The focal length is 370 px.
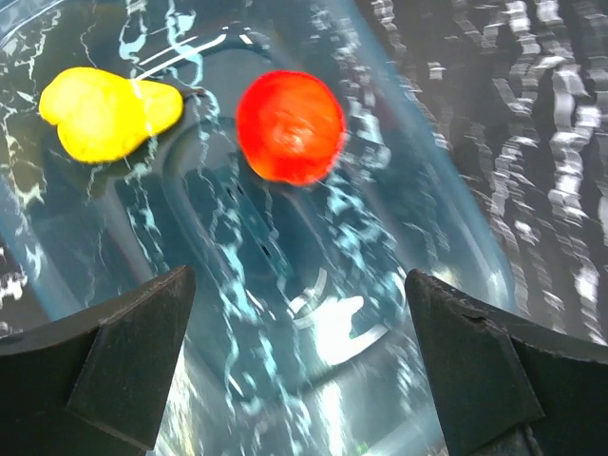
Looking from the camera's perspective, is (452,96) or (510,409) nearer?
(510,409)

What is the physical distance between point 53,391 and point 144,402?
4.3 centimetres

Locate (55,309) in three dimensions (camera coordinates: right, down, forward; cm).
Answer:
(-18.9, 5.9, 27.7)

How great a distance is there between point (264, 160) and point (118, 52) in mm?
157

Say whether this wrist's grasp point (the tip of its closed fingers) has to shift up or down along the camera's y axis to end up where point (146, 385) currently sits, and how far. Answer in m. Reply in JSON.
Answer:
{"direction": "down", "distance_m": 0.025}

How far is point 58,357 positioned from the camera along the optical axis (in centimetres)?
6.9

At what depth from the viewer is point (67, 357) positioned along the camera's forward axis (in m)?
0.072

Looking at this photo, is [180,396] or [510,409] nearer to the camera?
[510,409]

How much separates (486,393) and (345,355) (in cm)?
23.0

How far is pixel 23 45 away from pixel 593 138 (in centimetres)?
50.1

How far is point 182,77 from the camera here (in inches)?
11.78

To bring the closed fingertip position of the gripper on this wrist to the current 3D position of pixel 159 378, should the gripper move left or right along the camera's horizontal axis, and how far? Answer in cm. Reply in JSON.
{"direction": "left", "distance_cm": 4.4}

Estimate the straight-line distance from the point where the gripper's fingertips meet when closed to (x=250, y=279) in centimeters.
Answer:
15.6

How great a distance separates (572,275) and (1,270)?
1.573 feet

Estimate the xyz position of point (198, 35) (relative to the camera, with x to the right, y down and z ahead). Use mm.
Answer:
(-88, -161, 303)

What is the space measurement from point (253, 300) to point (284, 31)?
22.7 centimetres

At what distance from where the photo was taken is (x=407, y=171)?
1.057 ft

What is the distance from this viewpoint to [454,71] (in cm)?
33.4

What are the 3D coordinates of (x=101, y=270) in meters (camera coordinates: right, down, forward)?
(-0.157, 0.030, 0.283)

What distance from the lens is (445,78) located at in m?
0.332

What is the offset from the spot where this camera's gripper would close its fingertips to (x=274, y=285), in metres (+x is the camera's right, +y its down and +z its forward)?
(-0.023, 0.024, 0.151)

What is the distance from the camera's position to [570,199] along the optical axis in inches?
13.55

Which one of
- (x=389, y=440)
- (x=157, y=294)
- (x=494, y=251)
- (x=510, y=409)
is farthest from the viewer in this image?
(x=494, y=251)

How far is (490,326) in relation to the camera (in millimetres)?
89

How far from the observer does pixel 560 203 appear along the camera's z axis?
0.342m

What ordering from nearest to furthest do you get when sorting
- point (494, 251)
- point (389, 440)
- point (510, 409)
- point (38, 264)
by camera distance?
1. point (510, 409)
2. point (38, 264)
3. point (389, 440)
4. point (494, 251)
